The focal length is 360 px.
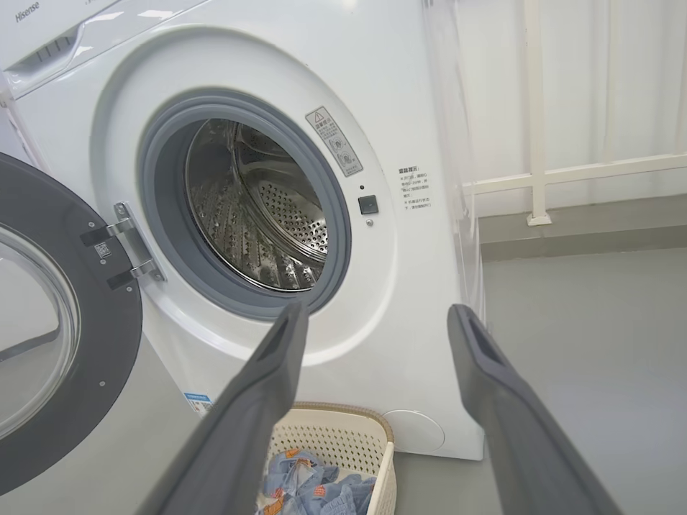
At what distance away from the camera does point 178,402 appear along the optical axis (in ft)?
2.91

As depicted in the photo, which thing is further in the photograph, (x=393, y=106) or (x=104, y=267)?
(x=104, y=267)

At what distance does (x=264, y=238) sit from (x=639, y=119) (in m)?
1.12

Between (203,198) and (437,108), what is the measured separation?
46.2 cm

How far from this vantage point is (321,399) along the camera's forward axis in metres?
0.58

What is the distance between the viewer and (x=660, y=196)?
108.2 centimetres

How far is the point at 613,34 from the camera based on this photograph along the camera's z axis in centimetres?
87.6

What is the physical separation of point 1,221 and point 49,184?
74mm

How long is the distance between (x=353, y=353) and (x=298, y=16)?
1.358ft

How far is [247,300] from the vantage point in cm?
57.5

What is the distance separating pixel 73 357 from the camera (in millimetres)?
503

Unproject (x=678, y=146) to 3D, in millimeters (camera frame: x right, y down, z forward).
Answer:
(972, -325, 937)

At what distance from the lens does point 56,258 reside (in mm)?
473

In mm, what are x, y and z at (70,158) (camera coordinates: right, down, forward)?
(-396, -143, 521)

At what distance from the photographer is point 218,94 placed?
0.41 m

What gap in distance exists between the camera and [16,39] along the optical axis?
0.46 metres

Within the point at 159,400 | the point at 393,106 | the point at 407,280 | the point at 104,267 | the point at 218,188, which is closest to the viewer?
the point at 393,106

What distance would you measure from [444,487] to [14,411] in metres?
0.61

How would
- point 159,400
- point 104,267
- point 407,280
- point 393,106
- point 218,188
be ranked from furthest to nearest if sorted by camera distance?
point 159,400
point 218,188
point 104,267
point 407,280
point 393,106

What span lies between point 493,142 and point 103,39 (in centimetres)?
102.9

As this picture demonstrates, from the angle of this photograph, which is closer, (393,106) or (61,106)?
(393,106)

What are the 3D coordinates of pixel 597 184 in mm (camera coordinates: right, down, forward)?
(865, -249, 1138)
